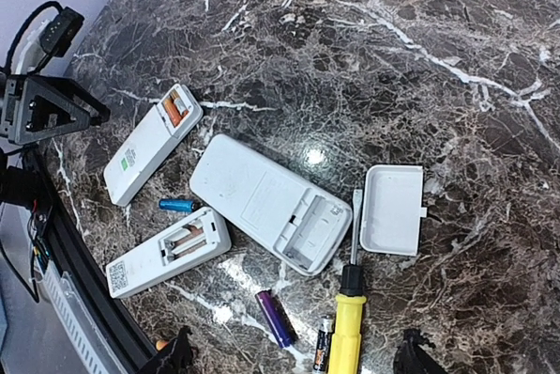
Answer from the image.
If the photo were rotated 180 degrees, which side would the blue battery @ 189,207 end up on, right or left?
right

If a level laser beam moves downward across the image from its top, which of the blue battery @ 189,207 or the yellow-handled screwdriver @ 351,299 does it cross first?
the blue battery

Seen from the camera, in which direction would pushing the yellow-handled screwdriver @ 351,299 sideways never bring it nearer to the blue battery @ 189,207: right or left?
right

To drag a selection box from the center of the yellow-handled screwdriver @ 351,299 to the center of the blue battery @ 189,207 in top-origin pixel coordinates, would the y displacement be negative or positive?
negative

